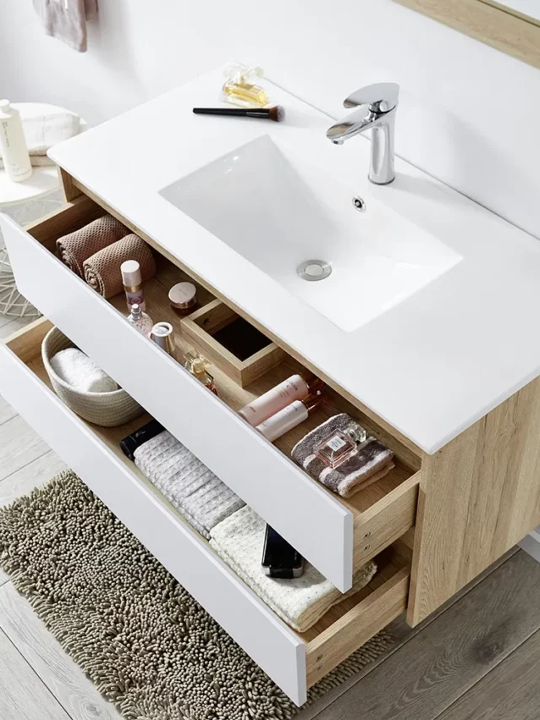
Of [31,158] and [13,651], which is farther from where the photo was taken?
[31,158]

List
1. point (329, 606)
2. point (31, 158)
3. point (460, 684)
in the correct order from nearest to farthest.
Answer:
1. point (329, 606)
2. point (460, 684)
3. point (31, 158)

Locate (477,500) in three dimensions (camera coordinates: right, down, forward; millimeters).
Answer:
(333, 225, 1523)

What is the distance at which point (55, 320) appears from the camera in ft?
6.05

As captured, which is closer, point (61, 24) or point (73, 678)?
point (73, 678)

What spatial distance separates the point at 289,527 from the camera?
56.5 inches

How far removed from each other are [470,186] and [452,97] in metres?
0.16

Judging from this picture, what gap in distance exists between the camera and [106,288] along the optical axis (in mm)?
1736

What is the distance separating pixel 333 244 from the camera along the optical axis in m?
1.71

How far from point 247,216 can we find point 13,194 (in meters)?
0.70

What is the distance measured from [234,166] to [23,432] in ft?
2.98

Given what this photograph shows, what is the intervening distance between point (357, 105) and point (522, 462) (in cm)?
64

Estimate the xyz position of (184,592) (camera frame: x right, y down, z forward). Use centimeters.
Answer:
(-17, 47, 192)

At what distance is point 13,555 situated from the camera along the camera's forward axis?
202 cm

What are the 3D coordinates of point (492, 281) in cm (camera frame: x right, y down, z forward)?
(35, -12, 148)

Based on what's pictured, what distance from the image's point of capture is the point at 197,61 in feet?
6.71

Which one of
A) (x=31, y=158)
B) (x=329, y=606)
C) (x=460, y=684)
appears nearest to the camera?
(x=329, y=606)

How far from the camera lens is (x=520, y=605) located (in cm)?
191

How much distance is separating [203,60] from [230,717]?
1.33 m

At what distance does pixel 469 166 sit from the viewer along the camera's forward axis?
160 cm

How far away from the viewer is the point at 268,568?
1.53 meters

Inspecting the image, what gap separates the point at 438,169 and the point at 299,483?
25.8 inches

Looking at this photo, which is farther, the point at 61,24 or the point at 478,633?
the point at 61,24
